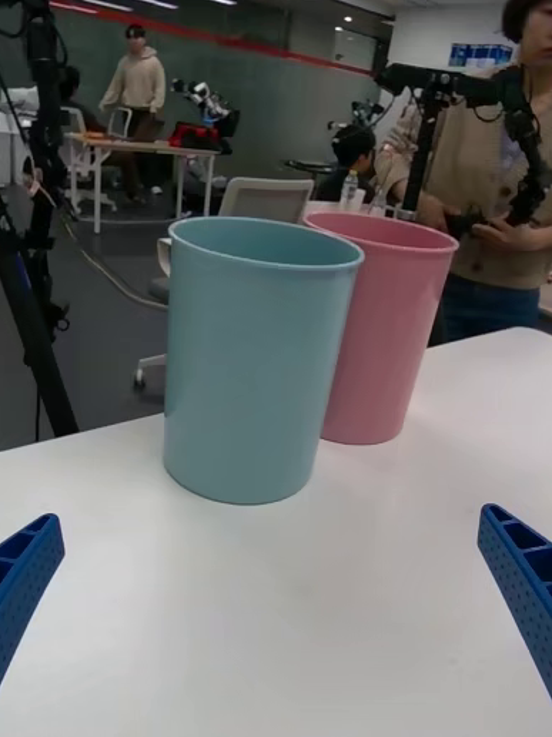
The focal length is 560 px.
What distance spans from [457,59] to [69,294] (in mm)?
4511

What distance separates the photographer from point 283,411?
0.43 m

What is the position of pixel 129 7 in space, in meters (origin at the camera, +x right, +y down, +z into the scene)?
(-1.287, -3.163, 4.864)

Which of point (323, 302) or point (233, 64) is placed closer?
point (323, 302)

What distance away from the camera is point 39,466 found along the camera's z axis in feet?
1.54

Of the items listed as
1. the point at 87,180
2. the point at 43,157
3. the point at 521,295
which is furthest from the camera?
the point at 87,180

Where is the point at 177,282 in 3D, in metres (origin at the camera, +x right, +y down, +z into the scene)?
(-0.071, -0.062, 0.406)

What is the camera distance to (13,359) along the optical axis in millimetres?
2231

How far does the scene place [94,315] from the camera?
285.9cm

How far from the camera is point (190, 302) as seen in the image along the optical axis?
397mm

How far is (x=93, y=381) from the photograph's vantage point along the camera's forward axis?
2270 millimetres

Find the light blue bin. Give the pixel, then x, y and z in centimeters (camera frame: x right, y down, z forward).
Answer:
[256,359], at (-1.4, -0.6, 40.1)

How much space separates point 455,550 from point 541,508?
0.13 metres

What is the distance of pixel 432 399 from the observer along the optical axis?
2.330ft

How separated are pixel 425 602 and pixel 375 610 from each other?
0.04 metres

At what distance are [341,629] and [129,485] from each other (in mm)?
206

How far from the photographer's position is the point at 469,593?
0.41 m

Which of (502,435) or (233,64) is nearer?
(502,435)
